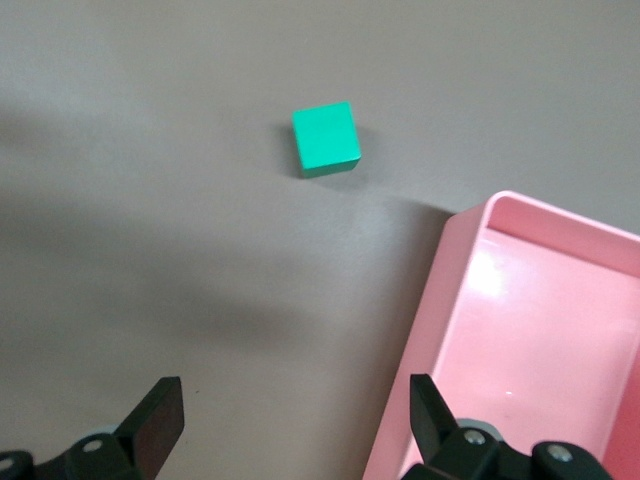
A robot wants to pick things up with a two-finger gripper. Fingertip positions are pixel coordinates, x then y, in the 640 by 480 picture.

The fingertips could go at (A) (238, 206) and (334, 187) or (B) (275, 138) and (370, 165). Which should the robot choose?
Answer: B

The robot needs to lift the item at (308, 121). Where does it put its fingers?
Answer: [[284, 152], [362, 137]]

